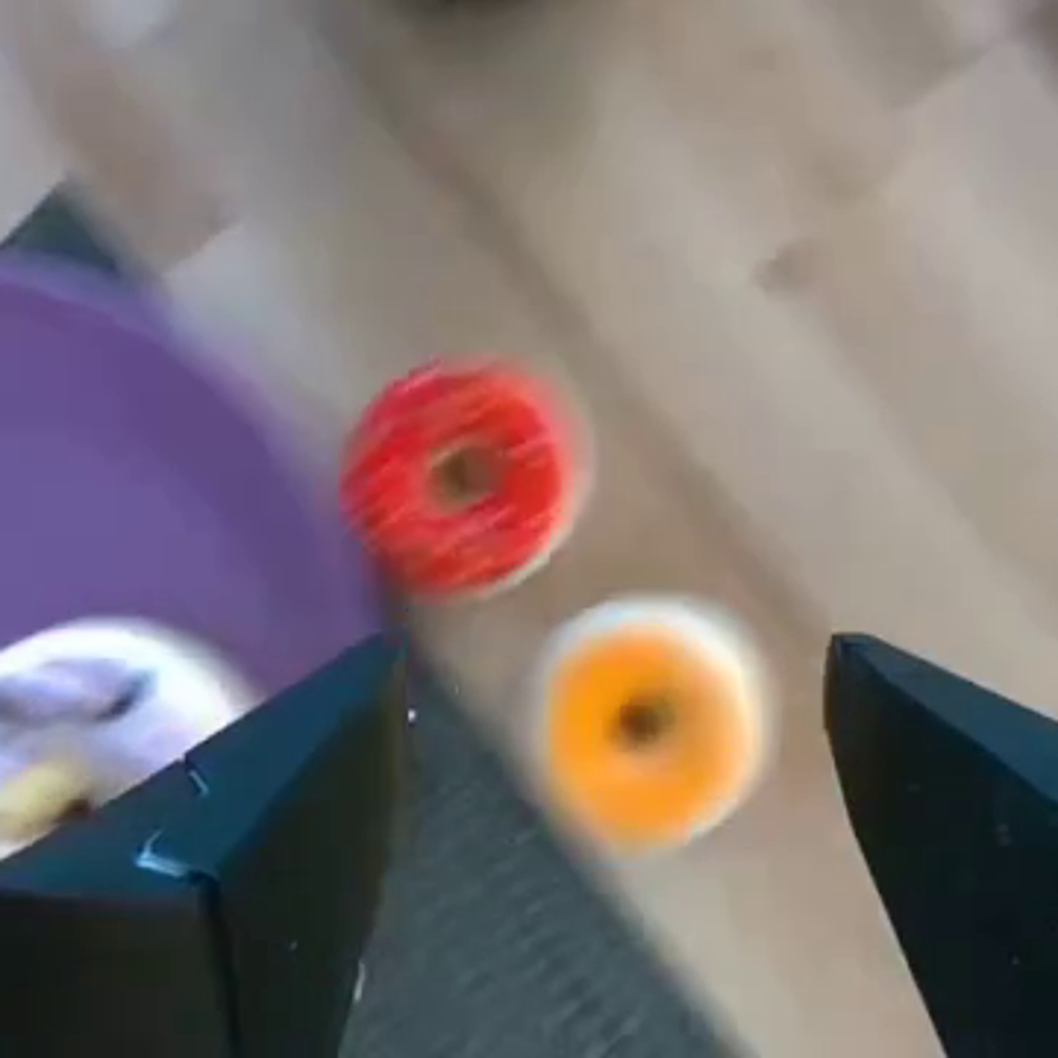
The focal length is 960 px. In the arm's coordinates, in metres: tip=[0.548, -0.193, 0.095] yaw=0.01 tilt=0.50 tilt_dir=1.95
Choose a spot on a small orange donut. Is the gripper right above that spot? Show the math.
Small orange donut: at (645, 721)
Going straight down, the gripper lands at: (680, 665)
Error right in the image ~ -0.008 m
Error up in the image ~ -0.011 m
Image right, in the arm's axes = (cos(yaw), sin(yaw)) = (cos(0.01), sin(0.01)) = (1.000, 0.010)
Image up, in the arm's axes = (-sin(yaw), cos(yaw)) = (-0.010, 1.000)
Move = error right * image right + error up * image up = -0.008 * (1.000, 0.010) + (-0.011) * (-0.010, 1.000) = (-0.008, -0.011) m
Target = tip + move = (0.548, -0.193) + (-0.008, -0.011) = (0.540, -0.204) m
Length of the move = sqrt((-0.008)**2 + (-0.011)**2) = 0.014 m
Lined up (within 0.02 m)? 0.014 < 0.02, so yes
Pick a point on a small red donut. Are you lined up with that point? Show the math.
Small red donut: at (462, 480)
Going straight down, the gripper lands at: (680, 665)
Error right in the image ~ -0.045 m
Error up in the image ~ 0.037 m
Image right, in the arm's axes = (cos(yaw), sin(yaw)) = (cos(0.01), sin(0.01)) = (1.000, 0.010)
Image up, in the arm's axes = (-sin(yaw), cos(yaw)) = (-0.010, 1.000)
Move = error right * image right + error up * image up = -0.045 * (1.000, 0.010) + 0.037 * (-0.010, 1.000) = (-0.045, 0.037) m
Target = tip + move = (0.548, -0.193) + (-0.045, 0.037) = (0.503, -0.156) m
Length of the move = sqrt((-0.045)**2 + 0.037**2) = 0.058 m
Lined up (within 0.02 m)? 0.058 >= 0.02, so no
